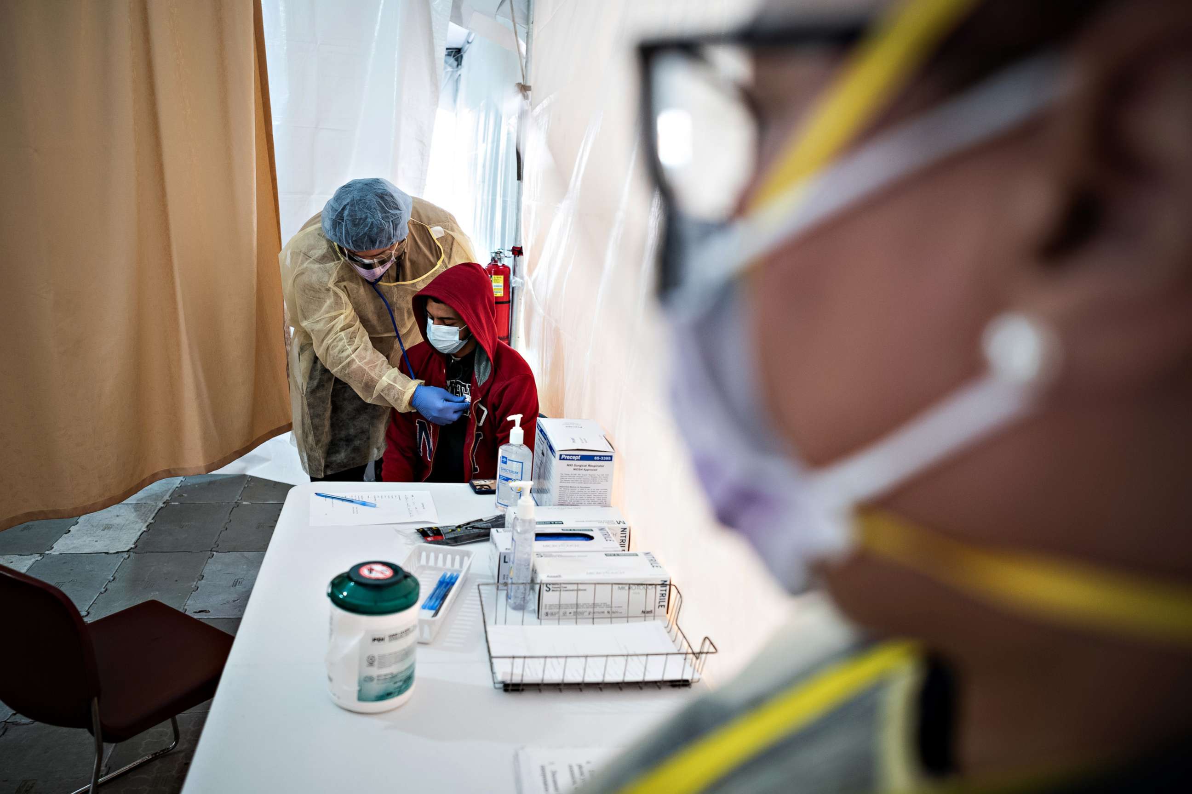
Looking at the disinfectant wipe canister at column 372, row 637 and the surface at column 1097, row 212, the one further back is the disinfectant wipe canister at column 372, row 637.
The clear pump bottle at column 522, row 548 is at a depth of 140.6 cm.
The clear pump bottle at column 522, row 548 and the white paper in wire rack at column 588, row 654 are 21.2 cm apart.
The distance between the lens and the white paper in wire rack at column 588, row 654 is 127.1 cm.
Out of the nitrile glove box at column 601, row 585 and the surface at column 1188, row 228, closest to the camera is the surface at column 1188, row 228.
